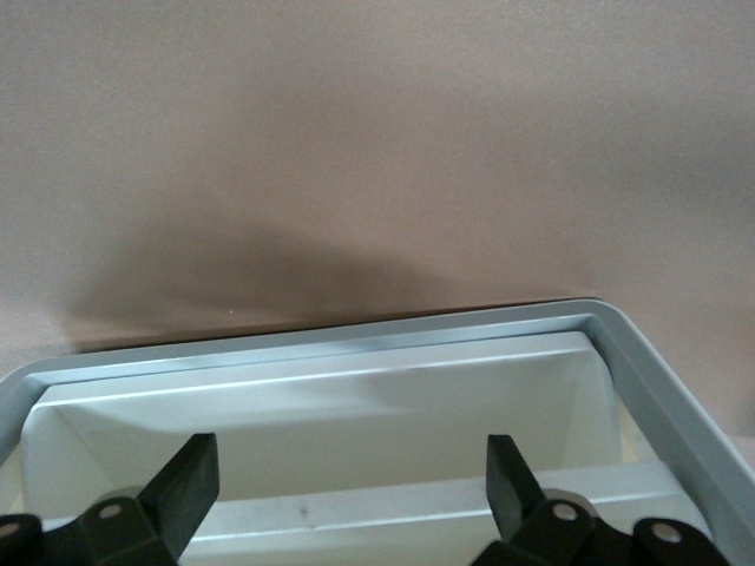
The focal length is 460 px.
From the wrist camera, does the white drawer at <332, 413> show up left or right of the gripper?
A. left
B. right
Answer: A
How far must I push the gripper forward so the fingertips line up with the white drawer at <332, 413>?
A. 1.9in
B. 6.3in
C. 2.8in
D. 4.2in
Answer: A
